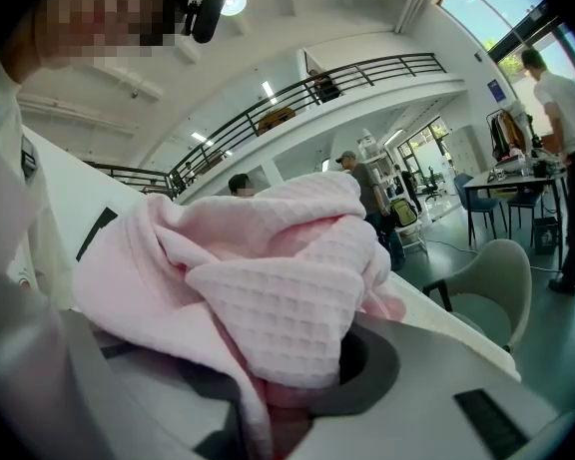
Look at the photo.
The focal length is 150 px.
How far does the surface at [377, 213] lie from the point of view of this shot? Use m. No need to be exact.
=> 1.86m
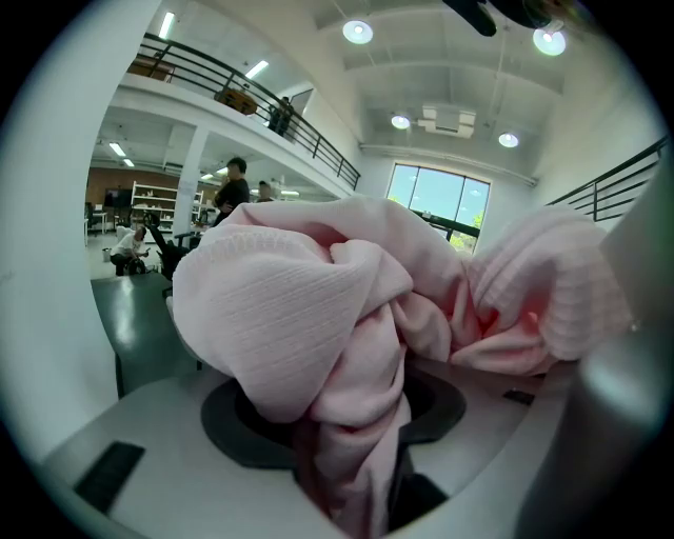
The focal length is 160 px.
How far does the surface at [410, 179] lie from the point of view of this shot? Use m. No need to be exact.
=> 5.25m
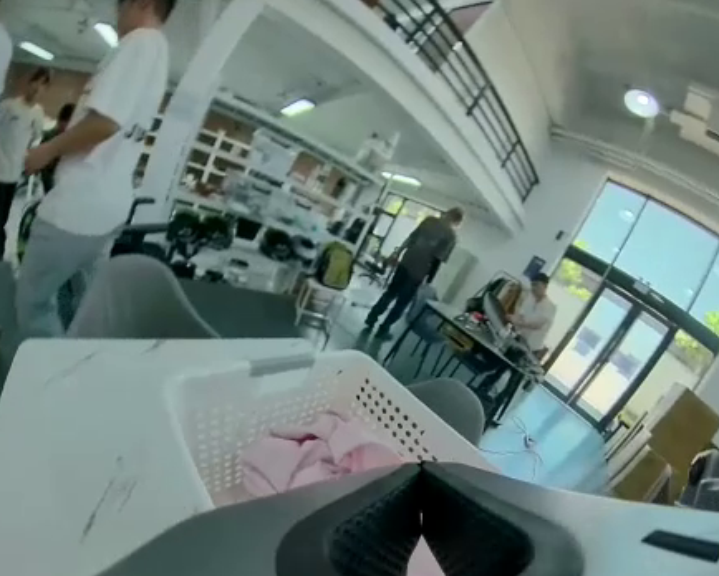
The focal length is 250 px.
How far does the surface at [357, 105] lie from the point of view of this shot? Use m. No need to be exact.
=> 3.18m
